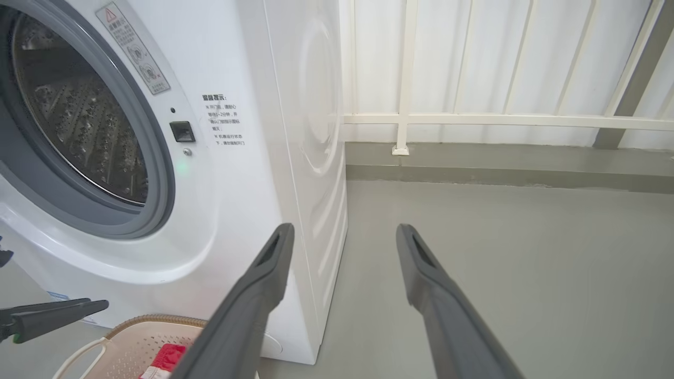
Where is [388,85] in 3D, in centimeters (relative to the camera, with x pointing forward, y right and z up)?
(116.3, 23.5, 57.3)

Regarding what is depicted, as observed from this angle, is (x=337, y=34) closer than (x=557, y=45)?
Yes

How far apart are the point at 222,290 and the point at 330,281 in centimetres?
28.0

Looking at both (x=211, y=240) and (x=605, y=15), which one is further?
(x=605, y=15)

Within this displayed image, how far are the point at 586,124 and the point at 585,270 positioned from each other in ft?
2.358

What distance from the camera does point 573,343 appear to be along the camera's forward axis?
0.532m

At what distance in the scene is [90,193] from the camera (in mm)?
463

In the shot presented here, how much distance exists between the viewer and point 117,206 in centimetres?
46.5

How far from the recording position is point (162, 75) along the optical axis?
0.249 meters

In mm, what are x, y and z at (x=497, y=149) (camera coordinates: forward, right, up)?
(1208, 762, 297)

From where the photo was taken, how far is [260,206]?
296 millimetres

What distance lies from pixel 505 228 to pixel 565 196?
380mm

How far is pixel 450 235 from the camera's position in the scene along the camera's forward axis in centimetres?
85.1

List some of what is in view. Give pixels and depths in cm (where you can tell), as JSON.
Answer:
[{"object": "machine", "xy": [341, 227]}, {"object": "white railing", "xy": [474, 118], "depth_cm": 110.2}]

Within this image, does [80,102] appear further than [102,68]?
Yes

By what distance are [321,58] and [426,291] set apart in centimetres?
46.5

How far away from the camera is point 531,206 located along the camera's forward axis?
37.43 inches

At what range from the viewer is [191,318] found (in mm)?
473
